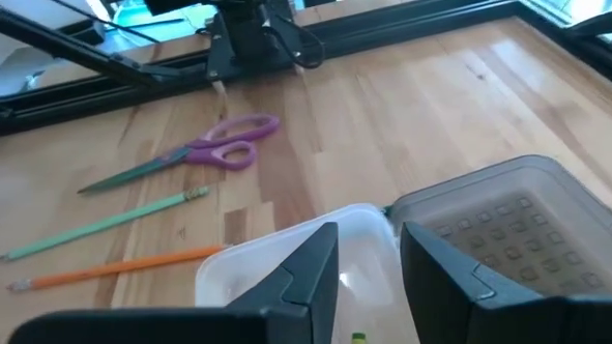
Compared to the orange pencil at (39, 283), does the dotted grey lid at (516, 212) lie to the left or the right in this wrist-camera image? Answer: Right.
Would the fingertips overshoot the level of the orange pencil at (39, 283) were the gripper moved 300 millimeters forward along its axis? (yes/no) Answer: Yes.
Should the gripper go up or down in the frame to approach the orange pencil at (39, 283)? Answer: Down.
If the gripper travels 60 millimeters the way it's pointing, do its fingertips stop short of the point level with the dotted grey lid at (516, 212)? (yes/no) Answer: Yes.
